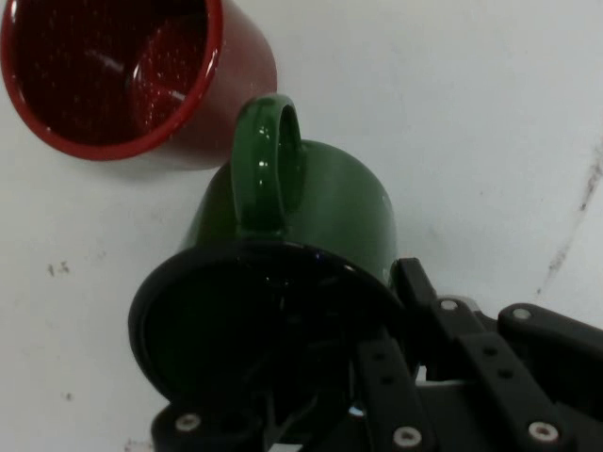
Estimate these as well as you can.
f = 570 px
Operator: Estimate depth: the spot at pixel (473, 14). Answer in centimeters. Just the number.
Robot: 27.9
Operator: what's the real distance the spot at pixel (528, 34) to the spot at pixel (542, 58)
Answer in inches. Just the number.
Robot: 0.5
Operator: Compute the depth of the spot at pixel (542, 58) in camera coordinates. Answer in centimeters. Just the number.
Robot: 27.2
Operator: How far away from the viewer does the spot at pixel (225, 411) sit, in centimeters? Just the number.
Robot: 11.5
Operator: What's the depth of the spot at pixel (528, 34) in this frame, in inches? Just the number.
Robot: 10.8
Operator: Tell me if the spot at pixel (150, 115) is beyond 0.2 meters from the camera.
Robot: yes
